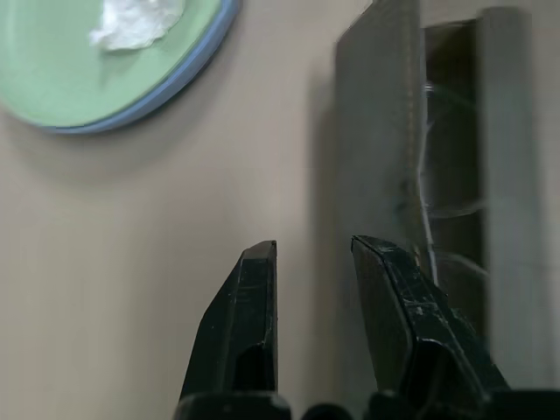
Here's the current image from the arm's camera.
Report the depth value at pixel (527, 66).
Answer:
Depth: 0.111m.
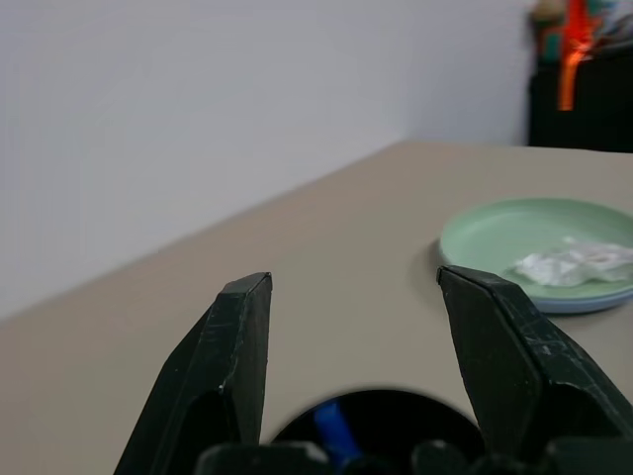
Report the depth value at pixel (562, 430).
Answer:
Depth: 0.062m.
